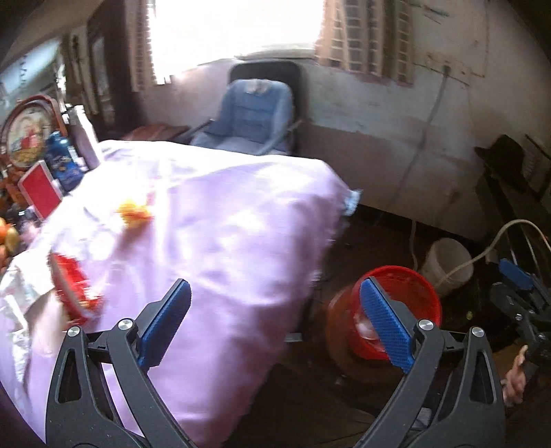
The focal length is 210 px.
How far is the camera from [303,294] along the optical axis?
20.7cm

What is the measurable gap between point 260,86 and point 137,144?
0.625 metres

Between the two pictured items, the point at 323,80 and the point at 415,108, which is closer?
the point at 415,108

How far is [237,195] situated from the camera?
284 mm

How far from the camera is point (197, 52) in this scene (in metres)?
0.908

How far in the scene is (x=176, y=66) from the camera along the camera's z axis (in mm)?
1014

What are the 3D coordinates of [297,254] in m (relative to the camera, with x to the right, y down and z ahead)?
(0.022, 0.036, 0.219)

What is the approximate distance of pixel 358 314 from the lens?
451 millimetres

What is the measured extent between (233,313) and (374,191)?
113.5cm

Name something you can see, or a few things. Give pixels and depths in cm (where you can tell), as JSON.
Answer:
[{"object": "pink tablecloth", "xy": [224, 247], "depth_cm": 22.5}, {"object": "orange scrap", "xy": [134, 211], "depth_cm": 25.0}, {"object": "red wrapper", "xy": [73, 293]}, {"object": "red card", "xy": [39, 193]}]

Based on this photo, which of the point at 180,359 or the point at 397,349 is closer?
the point at 397,349

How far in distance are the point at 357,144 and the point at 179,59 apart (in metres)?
1.223

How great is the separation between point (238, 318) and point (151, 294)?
107 millimetres

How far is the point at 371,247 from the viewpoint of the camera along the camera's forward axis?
1127 mm

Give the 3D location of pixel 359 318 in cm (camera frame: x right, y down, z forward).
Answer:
(20.1, 23.6, 44.5)

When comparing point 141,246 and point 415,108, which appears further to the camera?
point 415,108

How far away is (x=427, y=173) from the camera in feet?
2.856

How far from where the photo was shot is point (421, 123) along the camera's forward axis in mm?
727
